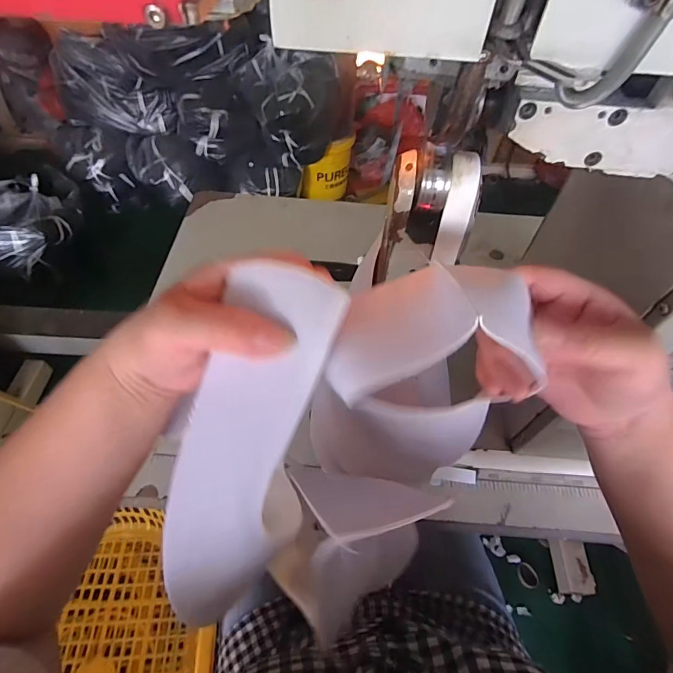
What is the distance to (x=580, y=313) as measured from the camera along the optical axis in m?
0.232

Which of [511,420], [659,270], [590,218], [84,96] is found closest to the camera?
[659,270]

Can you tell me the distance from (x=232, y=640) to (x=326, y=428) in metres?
0.422

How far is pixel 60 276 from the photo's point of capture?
1.472 m

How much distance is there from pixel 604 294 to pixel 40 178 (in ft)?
5.978

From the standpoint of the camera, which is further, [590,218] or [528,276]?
[590,218]

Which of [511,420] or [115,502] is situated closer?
[115,502]

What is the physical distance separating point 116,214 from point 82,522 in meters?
1.712

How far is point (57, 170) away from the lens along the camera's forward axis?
1.509 meters

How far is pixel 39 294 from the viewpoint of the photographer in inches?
55.61

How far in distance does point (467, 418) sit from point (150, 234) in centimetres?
180.9

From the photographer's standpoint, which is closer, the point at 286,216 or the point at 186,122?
the point at 286,216

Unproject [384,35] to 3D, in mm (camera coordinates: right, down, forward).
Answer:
(17, -104, 141)

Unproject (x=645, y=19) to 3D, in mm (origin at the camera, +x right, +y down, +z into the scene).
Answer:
(98, -101, 130)

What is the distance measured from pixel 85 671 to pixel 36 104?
2105 millimetres

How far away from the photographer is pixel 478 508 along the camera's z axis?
463mm

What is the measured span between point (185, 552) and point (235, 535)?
0.025m

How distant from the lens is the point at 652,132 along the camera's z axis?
0.208 meters

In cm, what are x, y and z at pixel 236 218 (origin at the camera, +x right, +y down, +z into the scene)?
(-17.3, -20.4, 70.9)

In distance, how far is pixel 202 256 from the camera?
68.1 centimetres

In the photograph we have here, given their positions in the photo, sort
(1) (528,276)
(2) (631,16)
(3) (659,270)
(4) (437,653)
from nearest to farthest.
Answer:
(2) (631,16), (1) (528,276), (3) (659,270), (4) (437,653)

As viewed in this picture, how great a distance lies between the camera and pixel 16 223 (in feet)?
4.414

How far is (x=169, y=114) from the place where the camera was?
1555 mm
